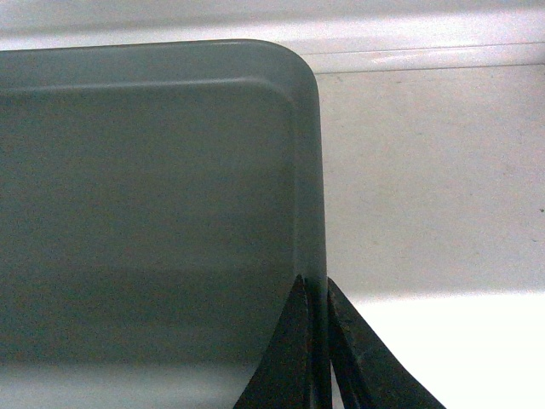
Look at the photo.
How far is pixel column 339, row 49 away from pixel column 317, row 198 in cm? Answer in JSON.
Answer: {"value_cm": 23.0}
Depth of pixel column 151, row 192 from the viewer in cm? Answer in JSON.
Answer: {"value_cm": 12.8}
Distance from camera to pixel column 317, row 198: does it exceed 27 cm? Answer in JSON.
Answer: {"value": false}
